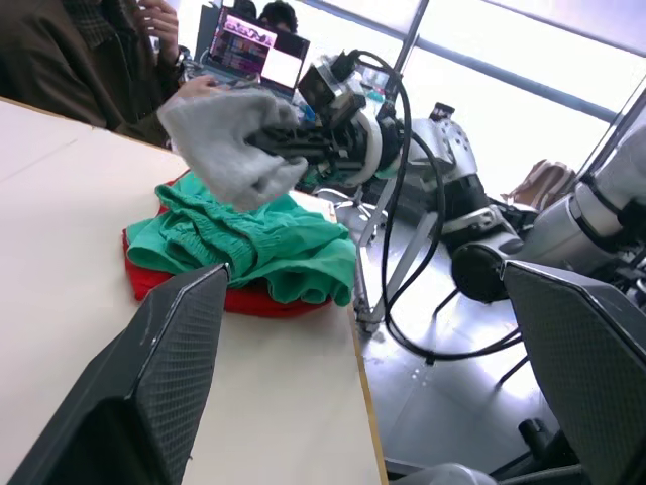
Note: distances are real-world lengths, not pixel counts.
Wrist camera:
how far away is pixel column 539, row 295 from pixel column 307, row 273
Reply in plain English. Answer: That's roughly 30.8 cm.
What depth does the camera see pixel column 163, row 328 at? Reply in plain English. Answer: Looks like 6.5 cm.
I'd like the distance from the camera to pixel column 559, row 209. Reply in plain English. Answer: 36.0 cm.
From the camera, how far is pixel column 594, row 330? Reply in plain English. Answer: I'd estimate 6.7 cm.
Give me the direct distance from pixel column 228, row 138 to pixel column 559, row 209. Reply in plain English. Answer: About 29.9 cm apart.
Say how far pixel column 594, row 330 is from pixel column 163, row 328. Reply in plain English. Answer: I get 7.3 cm.
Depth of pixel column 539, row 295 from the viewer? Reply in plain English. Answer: The camera is 8.5 cm from pixel column 539, row 295.
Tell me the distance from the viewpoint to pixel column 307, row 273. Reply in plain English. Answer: 38.6 cm, roughly.
